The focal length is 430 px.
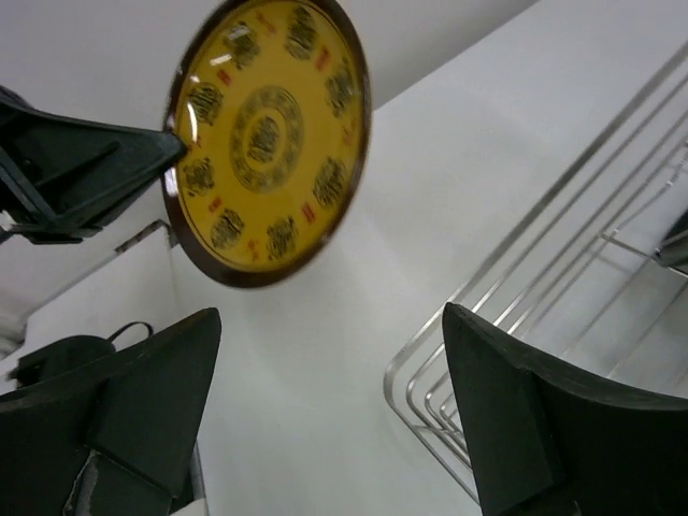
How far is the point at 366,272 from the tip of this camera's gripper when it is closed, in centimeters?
29.8

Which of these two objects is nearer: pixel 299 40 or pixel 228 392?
pixel 299 40

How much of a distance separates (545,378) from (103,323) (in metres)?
0.628

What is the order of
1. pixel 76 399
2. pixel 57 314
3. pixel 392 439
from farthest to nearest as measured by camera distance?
pixel 57 314 → pixel 392 439 → pixel 76 399

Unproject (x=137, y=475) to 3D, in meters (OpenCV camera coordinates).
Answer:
(-0.045, 0.046, 0.090)

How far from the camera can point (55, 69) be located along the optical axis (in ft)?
1.506

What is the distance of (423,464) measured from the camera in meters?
0.330

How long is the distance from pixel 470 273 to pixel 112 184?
11.74 inches

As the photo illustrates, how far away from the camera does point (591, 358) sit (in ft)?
1.043

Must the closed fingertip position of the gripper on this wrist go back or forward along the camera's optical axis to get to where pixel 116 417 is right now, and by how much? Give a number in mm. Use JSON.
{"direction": "back", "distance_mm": 67}

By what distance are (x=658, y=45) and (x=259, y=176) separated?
46.6cm

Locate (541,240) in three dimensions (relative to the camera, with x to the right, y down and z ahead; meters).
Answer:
(0.176, -0.019, 0.382)

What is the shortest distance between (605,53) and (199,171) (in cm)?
46.3

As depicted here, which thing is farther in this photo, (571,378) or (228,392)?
(228,392)

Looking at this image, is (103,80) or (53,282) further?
(53,282)

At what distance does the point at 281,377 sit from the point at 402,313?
138mm

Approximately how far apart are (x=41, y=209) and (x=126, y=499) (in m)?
0.196

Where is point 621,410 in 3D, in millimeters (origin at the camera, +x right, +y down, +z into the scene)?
(37, 20, 57)

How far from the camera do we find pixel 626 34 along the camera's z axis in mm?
463

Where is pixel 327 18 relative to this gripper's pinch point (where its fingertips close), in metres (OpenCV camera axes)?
(-0.003, -0.121, 0.028)

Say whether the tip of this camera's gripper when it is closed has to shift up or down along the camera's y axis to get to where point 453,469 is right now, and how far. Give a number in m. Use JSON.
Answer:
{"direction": "down", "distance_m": 0.139}

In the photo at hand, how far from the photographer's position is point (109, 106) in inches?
19.83

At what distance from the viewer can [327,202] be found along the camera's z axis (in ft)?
0.598

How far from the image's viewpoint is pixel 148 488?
3.76 inches

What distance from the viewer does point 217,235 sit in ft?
0.772

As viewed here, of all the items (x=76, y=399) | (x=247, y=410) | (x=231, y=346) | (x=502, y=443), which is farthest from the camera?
(x=231, y=346)

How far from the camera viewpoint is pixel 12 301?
65.4 cm
